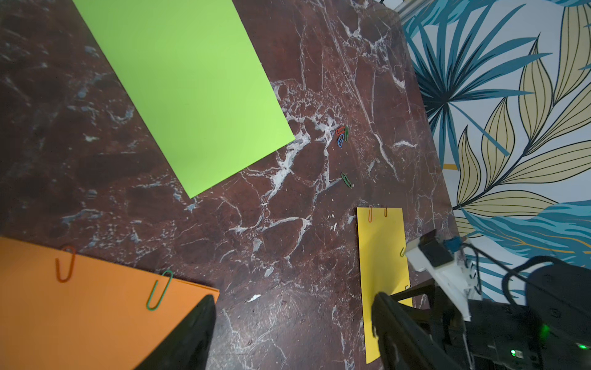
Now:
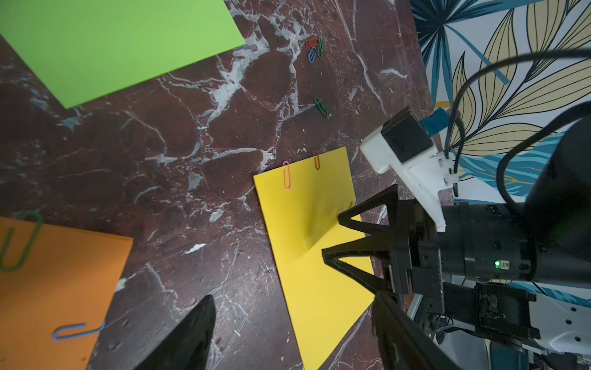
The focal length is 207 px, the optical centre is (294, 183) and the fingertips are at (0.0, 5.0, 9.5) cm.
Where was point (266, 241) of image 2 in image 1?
[302, 294]
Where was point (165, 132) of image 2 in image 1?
[241, 209]
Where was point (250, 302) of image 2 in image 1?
[288, 346]
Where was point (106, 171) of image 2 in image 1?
[206, 239]
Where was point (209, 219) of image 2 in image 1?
[264, 274]
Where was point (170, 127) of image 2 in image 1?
[245, 205]
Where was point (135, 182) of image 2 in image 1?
[222, 247]
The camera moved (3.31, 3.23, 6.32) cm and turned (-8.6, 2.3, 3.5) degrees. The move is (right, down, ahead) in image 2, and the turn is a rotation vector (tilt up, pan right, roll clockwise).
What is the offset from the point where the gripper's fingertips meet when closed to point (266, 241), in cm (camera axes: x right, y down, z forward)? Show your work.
Match in image 1: (302, 294)
Lens distortion: small
Corrected for the turn = (302, 294) rotated by (8.6, -2.3, -3.5) degrees = (299, 256)
Shift in x = 299 - 266 = 33 px
Pixels from centre = 299 - 294 = 5 px
Depth = (focal length * move right - pixels from centre * move ahead) / shift = (207 * 3.31 - 5 * 6.32) / 33 = (685.17 - 31.6) / 33 = 653.57 / 33 = 19.8 cm
Right of the camera: about -2.8 cm
Down from the camera: about 5.2 cm
From the fingertips = (right, down, depth) - fingertips = (-2.8, 5.2, 19.8) - (0.0, 5.0, 9.5) = (-2.8, 0.2, 10.3) cm
Would the fingertips close on that exact spot? no
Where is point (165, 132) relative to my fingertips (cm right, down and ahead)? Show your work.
Match in image 1: (241, 209)
Lens distortion: small
Corrected for the turn = (241, 209) rotated by (8.6, -2.3, -3.5) degrees = (233, 181)
Shift in x = 233 - 165 = 68 px
Pixels from centre = 233 - 294 = -61 px
Depth = (focal length * move right - pixels from centre * move ahead) / shift = (207 * 3.31 - (-61) * 6.32) / 68 = (685.17 - (-385.52)) / 68 = 1070.69 / 68 = 15.7 cm
Right of the camera: about -9.9 cm
Down from the camera: about -3.7 cm
From the fingertips = (right, down, depth) - fingertips = (-9.9, -3.7, 15.7) - (0.0, 5.0, 9.5) = (-9.9, -8.7, 6.2) cm
Would the fingertips close on that exact spot? no
